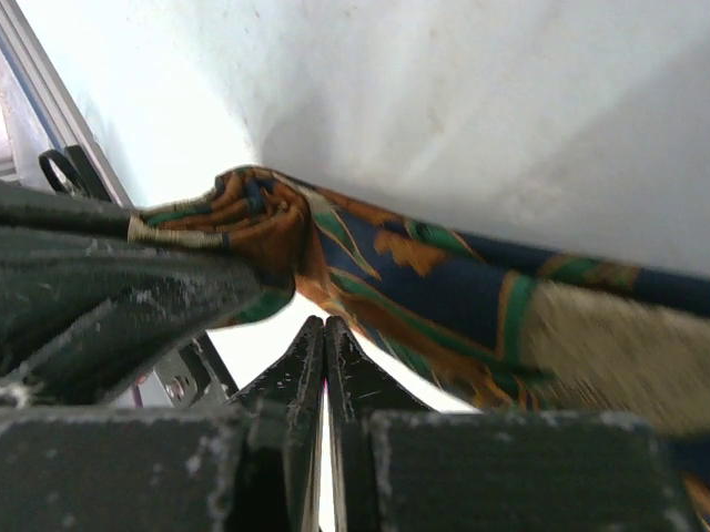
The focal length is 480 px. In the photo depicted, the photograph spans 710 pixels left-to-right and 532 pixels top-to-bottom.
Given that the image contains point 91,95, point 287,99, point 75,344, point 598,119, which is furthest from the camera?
point 91,95

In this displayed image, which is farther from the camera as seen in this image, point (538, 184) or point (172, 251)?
point (172, 251)

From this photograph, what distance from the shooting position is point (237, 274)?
0.423 feet

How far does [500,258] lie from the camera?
0.10m

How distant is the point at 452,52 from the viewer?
10.2 centimetres

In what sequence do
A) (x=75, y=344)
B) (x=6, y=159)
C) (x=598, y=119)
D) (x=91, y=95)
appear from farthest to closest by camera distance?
(x=6, y=159), (x=91, y=95), (x=75, y=344), (x=598, y=119)

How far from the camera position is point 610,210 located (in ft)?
0.30

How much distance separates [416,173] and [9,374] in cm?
10.8

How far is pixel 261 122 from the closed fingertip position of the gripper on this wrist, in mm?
71

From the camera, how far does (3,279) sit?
3.81 inches

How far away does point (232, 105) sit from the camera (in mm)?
169

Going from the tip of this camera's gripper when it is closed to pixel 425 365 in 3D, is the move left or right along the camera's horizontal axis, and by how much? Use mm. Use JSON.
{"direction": "right", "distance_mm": 27}

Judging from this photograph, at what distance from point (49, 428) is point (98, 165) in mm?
316

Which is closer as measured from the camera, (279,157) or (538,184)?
(538,184)

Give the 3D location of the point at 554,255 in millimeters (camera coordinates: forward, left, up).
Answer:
(98, -40, 2)

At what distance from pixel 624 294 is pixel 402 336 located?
0.05 metres

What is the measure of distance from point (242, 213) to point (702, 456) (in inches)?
4.99

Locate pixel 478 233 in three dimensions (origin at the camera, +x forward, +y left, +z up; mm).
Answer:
(113, -29, 8)

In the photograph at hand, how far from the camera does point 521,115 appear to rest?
9.6cm

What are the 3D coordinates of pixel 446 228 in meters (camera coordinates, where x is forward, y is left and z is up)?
(0.117, -0.022, 0.009)

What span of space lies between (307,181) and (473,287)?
0.238 feet

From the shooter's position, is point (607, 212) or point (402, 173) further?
point (402, 173)

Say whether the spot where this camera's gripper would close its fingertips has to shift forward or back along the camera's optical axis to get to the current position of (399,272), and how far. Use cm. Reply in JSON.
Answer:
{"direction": "back", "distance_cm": 3.2}

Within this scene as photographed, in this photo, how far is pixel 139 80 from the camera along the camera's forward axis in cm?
21.9

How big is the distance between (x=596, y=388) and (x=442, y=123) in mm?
64

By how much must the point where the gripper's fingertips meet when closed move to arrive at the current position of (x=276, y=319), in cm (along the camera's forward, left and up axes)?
(5.1, 2.3, -0.5)

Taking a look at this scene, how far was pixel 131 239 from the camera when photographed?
0.12 m
